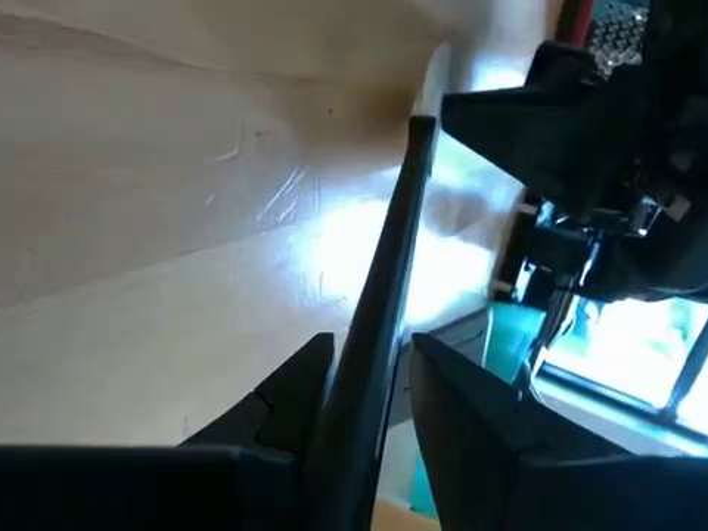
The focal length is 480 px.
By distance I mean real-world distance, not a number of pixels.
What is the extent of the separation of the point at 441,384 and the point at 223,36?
9.5 centimetres

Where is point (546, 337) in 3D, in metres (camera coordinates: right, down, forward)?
(0.231, 0.086, 0.588)

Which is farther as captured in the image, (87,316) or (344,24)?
(344,24)

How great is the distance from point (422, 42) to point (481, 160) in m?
0.167

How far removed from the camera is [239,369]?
17.0 centimetres

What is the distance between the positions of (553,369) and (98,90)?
396.7 cm

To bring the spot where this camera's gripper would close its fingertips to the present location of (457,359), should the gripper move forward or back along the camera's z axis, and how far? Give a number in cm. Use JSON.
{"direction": "back", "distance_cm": 1.8}

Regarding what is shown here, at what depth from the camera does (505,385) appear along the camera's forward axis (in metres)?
0.079

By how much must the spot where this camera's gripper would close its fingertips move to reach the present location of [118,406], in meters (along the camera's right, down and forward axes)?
(-0.067, 0.018, 0.014)

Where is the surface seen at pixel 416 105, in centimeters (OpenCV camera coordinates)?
(2.9, -7.5, 22.6)

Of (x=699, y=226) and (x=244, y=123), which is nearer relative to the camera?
(x=244, y=123)

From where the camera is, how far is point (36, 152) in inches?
3.34

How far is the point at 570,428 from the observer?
0.066 meters

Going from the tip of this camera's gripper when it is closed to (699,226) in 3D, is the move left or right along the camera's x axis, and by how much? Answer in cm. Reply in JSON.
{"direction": "right", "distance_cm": 12.5}

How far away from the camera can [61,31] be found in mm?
82

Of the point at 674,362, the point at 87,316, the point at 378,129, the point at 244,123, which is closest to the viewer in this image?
the point at 87,316

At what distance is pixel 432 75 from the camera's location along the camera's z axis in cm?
23.0

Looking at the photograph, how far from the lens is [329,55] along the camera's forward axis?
15.6cm

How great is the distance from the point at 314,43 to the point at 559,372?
3.904 meters

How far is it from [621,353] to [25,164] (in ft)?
12.943

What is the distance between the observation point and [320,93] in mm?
158

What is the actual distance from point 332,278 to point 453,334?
160 mm

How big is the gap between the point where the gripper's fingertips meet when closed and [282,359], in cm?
9.5

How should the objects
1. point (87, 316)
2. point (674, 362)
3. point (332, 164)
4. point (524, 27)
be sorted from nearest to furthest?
point (87, 316), point (332, 164), point (524, 27), point (674, 362)

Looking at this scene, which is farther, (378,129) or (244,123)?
(378,129)

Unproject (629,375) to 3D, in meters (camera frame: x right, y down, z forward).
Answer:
(1.920, 0.771, 3.428)

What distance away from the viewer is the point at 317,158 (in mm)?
170
